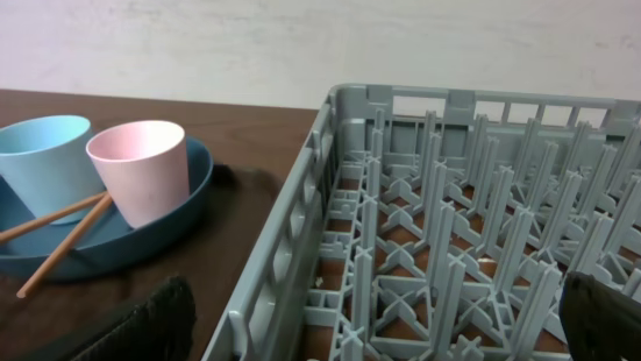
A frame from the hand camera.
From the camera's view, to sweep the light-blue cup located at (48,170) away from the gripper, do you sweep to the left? yes
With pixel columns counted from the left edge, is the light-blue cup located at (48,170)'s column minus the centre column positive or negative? negative
